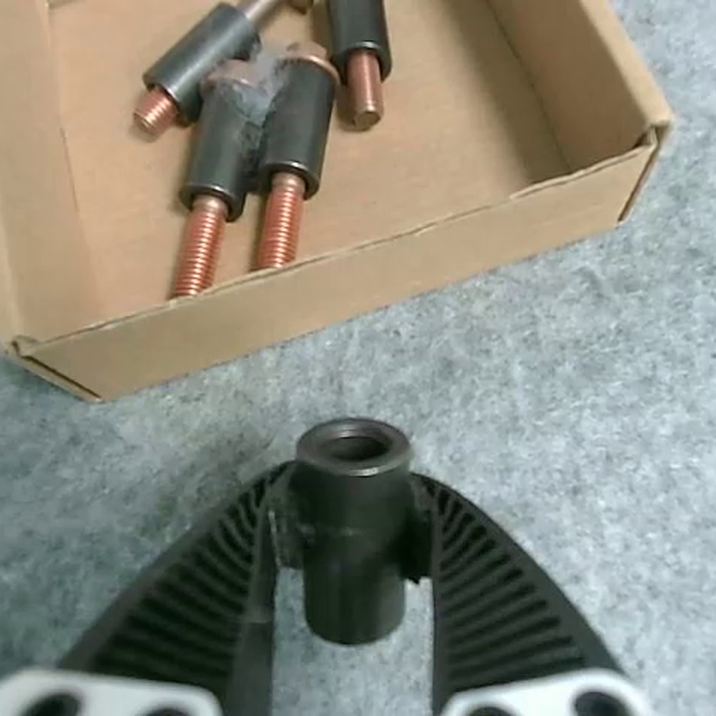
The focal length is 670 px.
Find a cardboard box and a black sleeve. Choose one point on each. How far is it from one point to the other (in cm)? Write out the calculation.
Cardboard box: at (342, 306), depth ≈ 17.0 cm
Black sleeve: at (352, 552), depth ≈ 11.2 cm
Difference across the image ≈ 4.6 cm
Depth difference = 17.0 - 11.2 = 5.8 cm
Distance = √(difference across the image² + depth difference²) = √(4.6² + 5.8²) = 7.4 cm
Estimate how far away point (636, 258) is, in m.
0.177
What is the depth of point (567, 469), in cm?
15.8
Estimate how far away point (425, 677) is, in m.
0.145
